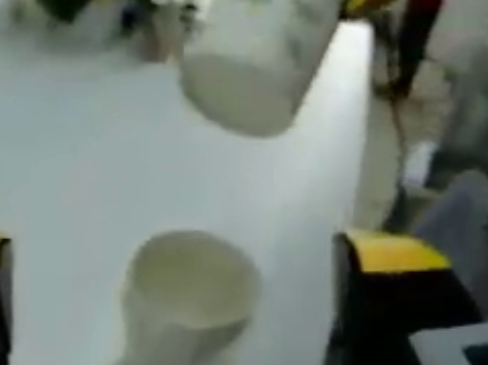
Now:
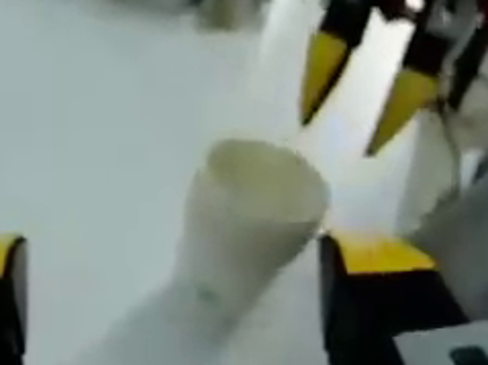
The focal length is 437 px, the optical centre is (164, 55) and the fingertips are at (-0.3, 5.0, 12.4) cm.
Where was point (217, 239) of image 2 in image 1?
[149, 339]
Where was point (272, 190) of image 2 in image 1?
[201, 292]
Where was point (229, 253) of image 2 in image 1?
[166, 347]
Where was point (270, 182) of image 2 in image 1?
[199, 283]
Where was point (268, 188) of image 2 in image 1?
[197, 290]
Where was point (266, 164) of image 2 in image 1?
[195, 260]
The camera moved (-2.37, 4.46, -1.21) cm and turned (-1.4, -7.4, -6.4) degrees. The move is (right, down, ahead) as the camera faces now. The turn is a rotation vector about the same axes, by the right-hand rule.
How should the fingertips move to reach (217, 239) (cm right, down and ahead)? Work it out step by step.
Match in image 1: (149, 339)
Lens distortion: too large to triangulate
Estimated depth ≈ 20.2 cm
Right of the camera ≈ 2.6 cm
Down from the camera ≈ 9.1 cm
From the fingertips = (right, down, depth) − fingertips = (2.6, 9.1, 20.2) − (-0.3, 5.0, 12.4) = (2.9, 4.1, 7.8) cm
Between the fingers? no
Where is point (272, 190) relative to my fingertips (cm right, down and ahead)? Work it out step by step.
Match in image 1: (201, 292)
Lens distortion: too large to triangulate
Estimated depth ≈ 23.5 cm
Right of the camera ≈ 6.1 cm
Down from the camera ≈ 7.7 cm
From the fingertips = (right, down, depth) − fingertips = (6.1, 7.7, 23.5) − (-0.3, 5.0, 12.4) = (6.4, 2.7, 11.1) cm
Between the fingers? no
